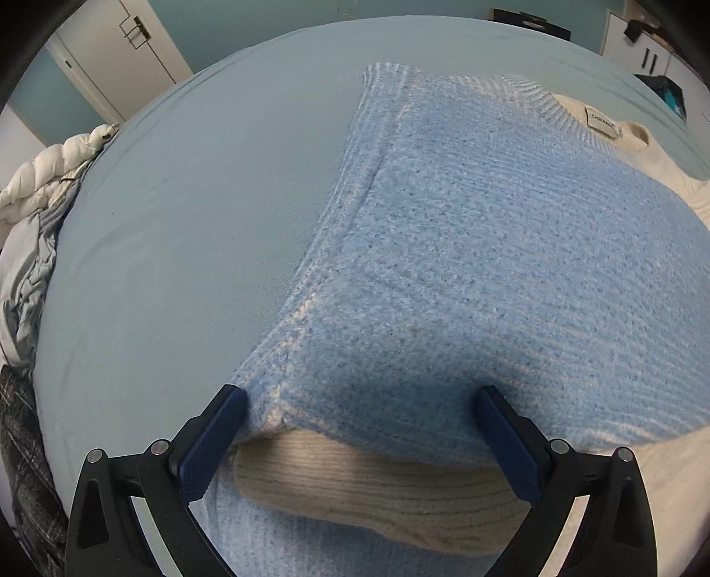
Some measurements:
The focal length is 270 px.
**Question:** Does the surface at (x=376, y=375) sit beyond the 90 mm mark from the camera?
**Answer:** yes

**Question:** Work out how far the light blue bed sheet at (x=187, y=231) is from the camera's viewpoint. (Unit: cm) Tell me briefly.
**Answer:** The camera is separated from the light blue bed sheet at (x=187, y=231) by 17.7 cm.

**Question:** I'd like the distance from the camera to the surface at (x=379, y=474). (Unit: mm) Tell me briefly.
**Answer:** The camera is separated from the surface at (x=379, y=474) by 97 mm.

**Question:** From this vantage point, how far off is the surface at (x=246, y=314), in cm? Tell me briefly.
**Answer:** The distance between the lens and the surface at (x=246, y=314) is 14.2 cm.

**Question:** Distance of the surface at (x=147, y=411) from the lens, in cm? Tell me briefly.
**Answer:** The distance from the camera to the surface at (x=147, y=411) is 13.9 cm.

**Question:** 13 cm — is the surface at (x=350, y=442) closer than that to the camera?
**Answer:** yes

